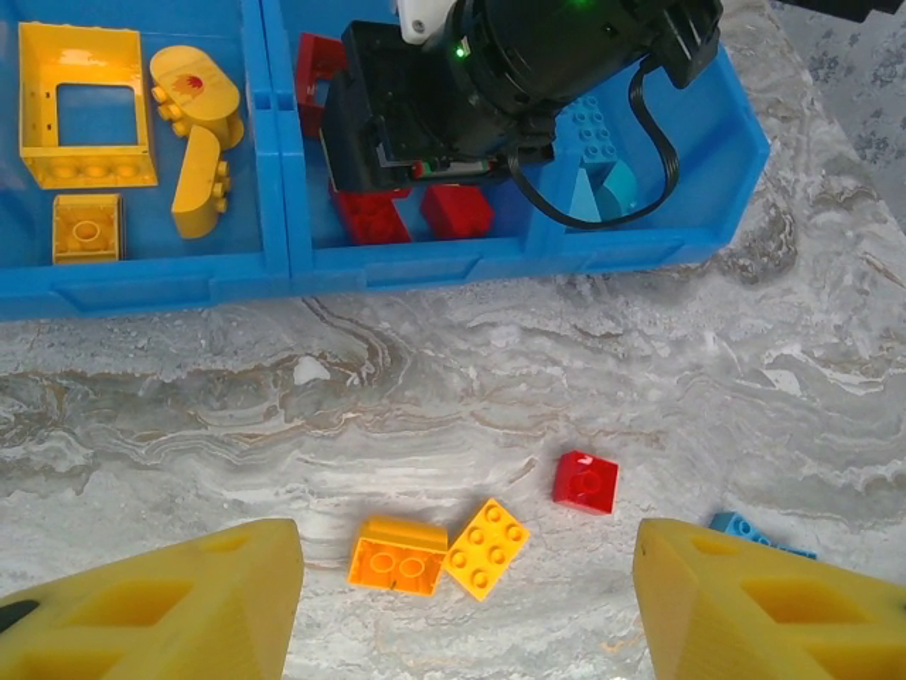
in this photo, which way does the orange-yellow brick at column 483, row 553 have to slide to end up at the blue bin at column 167, row 272: right or left?
Options: left | right
left
With the blue bin at column 167, row 272 as the fixed target, is the orange-yellow brick at column 483, row 553 moved down or up in the image?
Options: up | down
up
